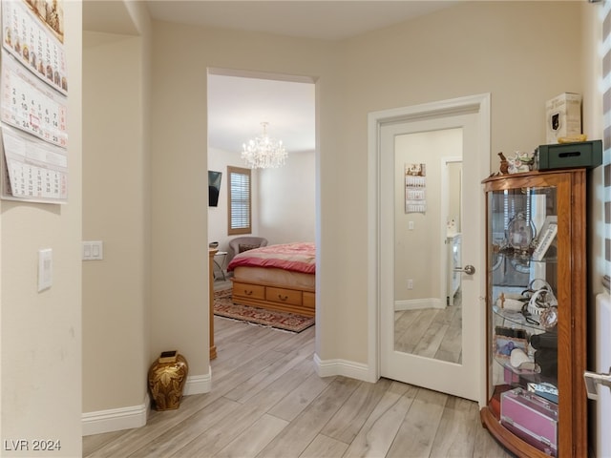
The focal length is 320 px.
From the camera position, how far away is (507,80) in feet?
6.63

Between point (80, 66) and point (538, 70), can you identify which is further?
point (538, 70)

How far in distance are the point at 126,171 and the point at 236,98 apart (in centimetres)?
249

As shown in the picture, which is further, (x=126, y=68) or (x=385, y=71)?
(x=385, y=71)

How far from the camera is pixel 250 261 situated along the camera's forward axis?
15.5 ft

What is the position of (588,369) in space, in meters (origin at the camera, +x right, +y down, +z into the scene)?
(1.44, 0.72, 1.61)

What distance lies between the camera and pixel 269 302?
455 centimetres

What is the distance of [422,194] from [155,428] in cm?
244

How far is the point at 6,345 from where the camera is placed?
770mm

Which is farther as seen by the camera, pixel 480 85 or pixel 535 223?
pixel 480 85

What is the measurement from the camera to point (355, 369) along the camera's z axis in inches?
102

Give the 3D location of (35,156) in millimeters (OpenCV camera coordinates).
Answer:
(-763, -204, 891)

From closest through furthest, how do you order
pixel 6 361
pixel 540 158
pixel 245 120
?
1. pixel 6 361
2. pixel 540 158
3. pixel 245 120

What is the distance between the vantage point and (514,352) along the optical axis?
1.88 metres

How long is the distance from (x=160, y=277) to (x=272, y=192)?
5729 millimetres

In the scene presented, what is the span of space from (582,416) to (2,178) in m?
2.40

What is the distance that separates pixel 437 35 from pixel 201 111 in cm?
179

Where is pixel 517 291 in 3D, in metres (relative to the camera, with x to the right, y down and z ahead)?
(1.26, 0.37, 1.88)

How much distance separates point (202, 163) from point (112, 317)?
3.93 feet

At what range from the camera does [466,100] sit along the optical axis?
2135 millimetres

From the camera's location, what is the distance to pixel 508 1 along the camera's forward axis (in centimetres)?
201

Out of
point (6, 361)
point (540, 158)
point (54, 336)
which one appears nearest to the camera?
point (6, 361)

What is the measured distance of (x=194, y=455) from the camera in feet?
5.78
